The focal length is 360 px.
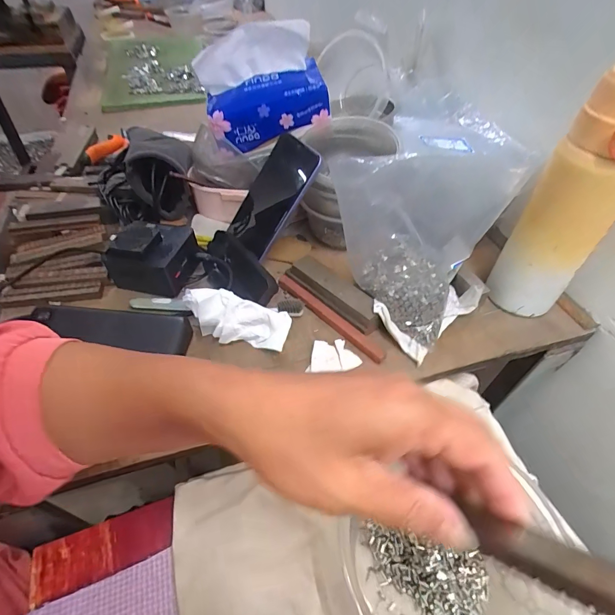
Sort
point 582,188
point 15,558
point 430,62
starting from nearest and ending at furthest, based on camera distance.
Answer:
point 582,188, point 15,558, point 430,62

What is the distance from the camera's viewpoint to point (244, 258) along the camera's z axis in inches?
17.24

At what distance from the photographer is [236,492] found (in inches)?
11.79

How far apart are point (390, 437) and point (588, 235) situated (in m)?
0.295

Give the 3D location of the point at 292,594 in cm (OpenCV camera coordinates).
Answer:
(-1.0, 20.2, 25.5)

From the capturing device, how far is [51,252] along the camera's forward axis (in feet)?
1.423

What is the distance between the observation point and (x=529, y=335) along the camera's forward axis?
378 mm

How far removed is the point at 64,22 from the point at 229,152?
1389 millimetres

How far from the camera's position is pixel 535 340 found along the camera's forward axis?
0.375 m

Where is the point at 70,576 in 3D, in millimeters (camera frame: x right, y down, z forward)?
(-176, 200, 270)

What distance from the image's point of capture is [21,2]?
1.180 metres

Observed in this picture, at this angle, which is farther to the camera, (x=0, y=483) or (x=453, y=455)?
(x=0, y=483)

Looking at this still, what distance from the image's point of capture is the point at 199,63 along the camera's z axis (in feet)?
1.279

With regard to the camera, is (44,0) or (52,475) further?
(44,0)

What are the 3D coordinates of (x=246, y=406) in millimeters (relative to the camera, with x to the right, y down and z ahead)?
(-25, 41, 151)

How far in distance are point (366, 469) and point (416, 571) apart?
19.0 cm

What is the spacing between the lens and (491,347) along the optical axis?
0.369 meters

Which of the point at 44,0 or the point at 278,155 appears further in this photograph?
the point at 44,0

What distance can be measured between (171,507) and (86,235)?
1.157 feet

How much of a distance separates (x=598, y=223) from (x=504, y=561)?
0.286 meters

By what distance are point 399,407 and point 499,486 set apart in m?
0.055

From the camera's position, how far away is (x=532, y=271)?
356 millimetres

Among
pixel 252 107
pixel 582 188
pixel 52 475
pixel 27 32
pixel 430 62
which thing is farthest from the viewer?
pixel 27 32
